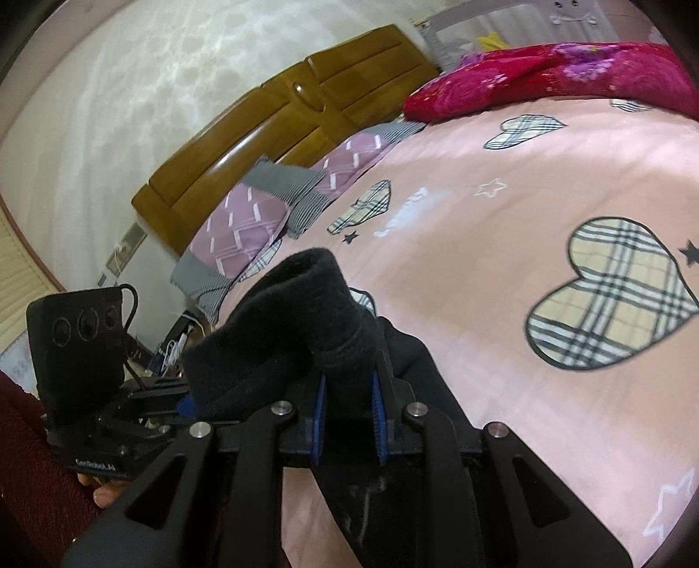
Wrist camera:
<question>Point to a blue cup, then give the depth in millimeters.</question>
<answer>not in the image</answer>
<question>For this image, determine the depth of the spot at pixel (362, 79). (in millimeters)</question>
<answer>around 1063 mm</answer>
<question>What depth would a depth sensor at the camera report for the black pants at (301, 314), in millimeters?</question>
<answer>around 99 mm</answer>
